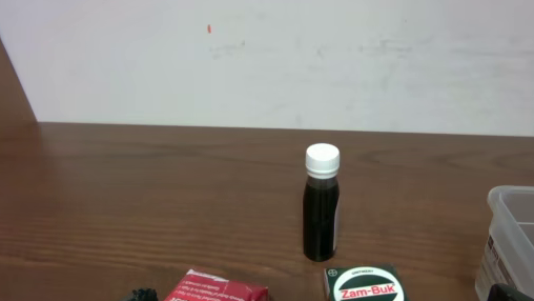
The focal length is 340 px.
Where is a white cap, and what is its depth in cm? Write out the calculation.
Location: (323, 155)
Opposite edges: (322, 143), (322, 178)
Apparent size = 178 - 143 = 35 px
True size ≈ 3.1 cm
Distance = focal length · true size / apparent size = 340 · 3.1 / 35 = 30.1 cm
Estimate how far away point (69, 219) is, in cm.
39.6
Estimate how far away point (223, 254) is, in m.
0.351
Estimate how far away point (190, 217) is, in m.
0.403
